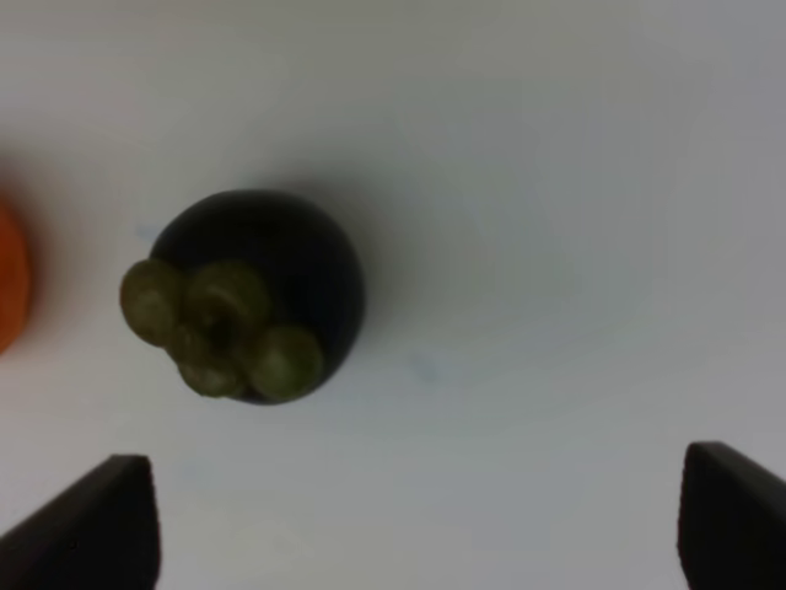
sideways alignment to the mangosteen located at [264, 288]	0.035 m left.
